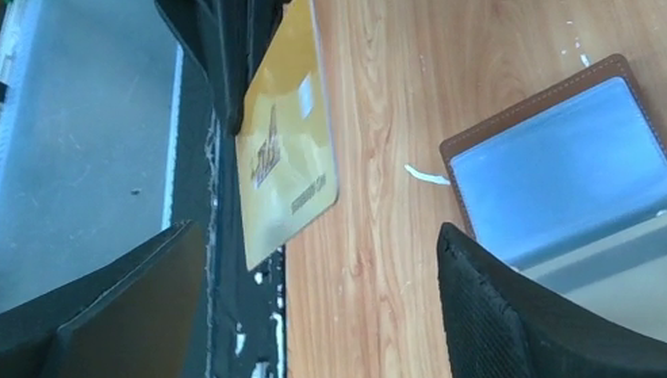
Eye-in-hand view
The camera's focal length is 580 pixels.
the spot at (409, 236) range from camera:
34 cm
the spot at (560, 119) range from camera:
28 cm
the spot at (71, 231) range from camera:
58 cm
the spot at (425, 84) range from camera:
36 cm
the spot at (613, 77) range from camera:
27 cm
